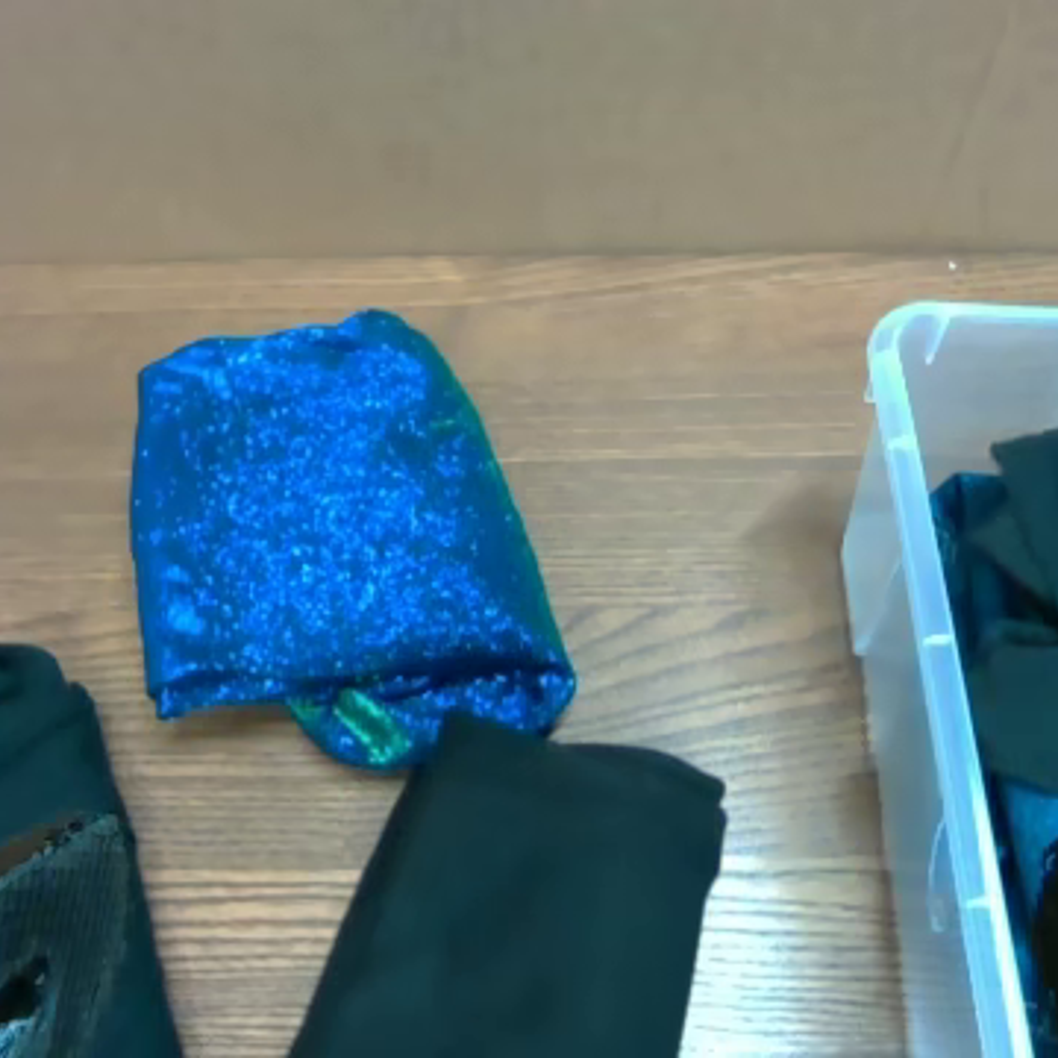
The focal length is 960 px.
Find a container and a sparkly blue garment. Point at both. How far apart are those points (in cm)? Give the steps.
Container: at (988, 371), depth ≈ 39.3 cm
Sparkly blue garment: at (342, 592), depth ≈ 39.8 cm
Gap in the image plane ≈ 28.3 cm
Depth gap = 39.8 − 39.3 = 0.5 cm
Distance = √(gap in the image plane² + depth gap²) = √(28.3² + 0.5²) = 28.3 cm
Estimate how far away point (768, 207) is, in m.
0.578
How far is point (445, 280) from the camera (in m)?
0.587
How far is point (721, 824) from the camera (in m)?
0.365
